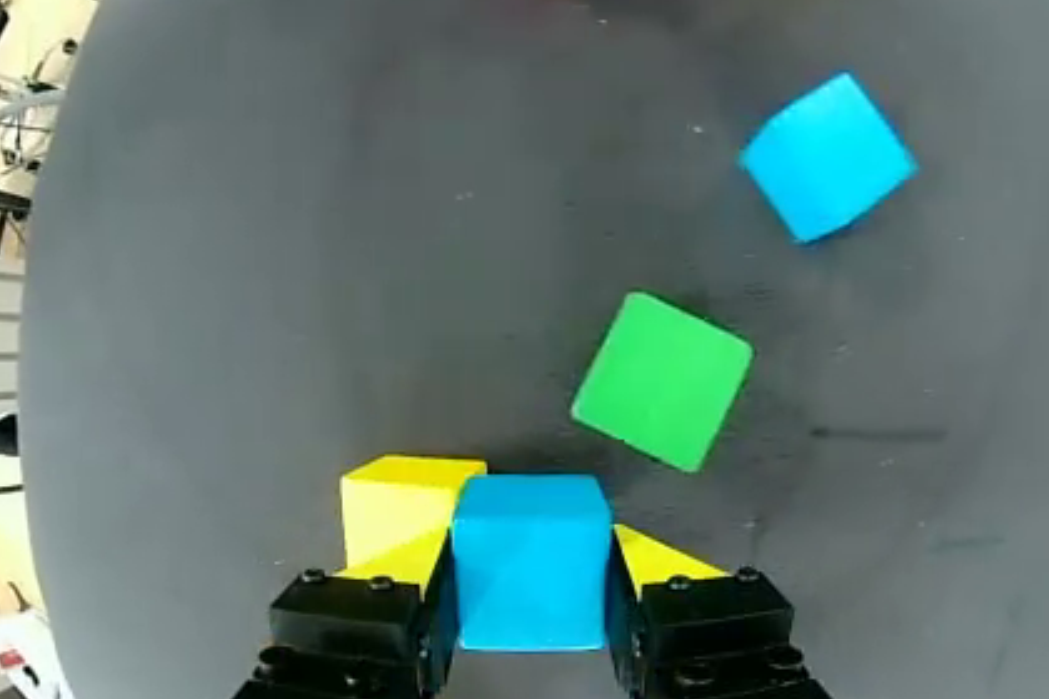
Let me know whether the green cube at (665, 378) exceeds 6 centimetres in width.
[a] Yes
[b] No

b

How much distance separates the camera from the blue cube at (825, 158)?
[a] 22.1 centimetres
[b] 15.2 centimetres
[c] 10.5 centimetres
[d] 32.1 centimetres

c

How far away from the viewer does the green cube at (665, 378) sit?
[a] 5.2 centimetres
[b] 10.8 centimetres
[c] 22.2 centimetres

b

